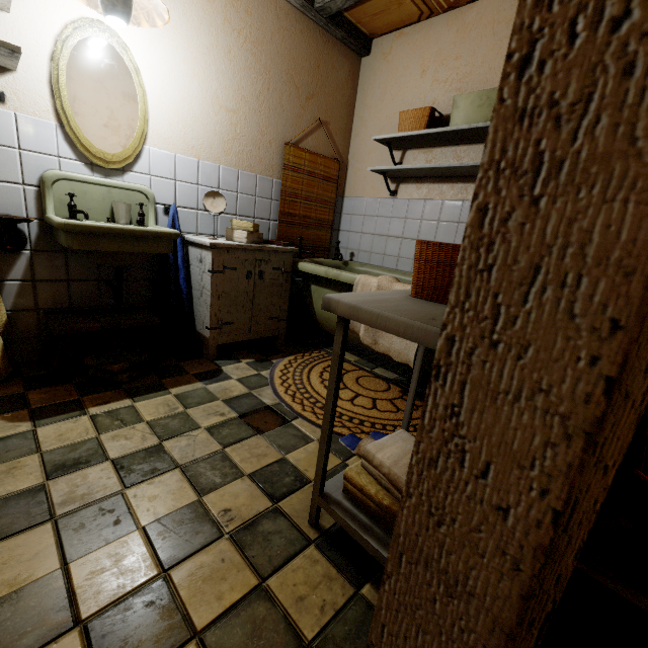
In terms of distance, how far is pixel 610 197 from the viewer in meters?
0.37

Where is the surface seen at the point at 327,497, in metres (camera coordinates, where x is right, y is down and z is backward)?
(0.01, 0.62, -1.16)

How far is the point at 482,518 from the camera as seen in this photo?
516 mm

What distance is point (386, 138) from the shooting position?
283cm

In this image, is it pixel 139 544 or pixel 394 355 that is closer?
pixel 139 544

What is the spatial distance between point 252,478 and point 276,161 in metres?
2.66

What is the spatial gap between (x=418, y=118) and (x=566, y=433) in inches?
115

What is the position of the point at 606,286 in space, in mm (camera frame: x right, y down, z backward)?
(333, -45, -381)

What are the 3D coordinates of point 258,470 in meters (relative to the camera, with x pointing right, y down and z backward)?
(-0.29, 0.66, -1.45)

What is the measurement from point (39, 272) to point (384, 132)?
122 inches

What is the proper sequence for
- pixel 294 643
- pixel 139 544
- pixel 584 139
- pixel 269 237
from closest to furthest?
1. pixel 584 139
2. pixel 294 643
3. pixel 139 544
4. pixel 269 237

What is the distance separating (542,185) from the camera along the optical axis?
16.3 inches

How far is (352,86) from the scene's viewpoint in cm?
333

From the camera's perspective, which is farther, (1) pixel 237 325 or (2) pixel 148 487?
(1) pixel 237 325

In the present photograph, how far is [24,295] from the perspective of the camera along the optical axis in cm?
200

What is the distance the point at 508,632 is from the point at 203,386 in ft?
6.33

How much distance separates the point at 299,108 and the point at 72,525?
3308mm

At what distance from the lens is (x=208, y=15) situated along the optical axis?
2268 millimetres

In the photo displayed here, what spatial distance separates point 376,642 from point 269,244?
2.53 meters

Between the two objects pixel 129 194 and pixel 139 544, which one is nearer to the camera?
pixel 139 544

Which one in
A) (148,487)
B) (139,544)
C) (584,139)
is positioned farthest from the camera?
(148,487)

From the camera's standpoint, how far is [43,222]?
6.46 feet

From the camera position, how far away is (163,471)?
1.38 meters
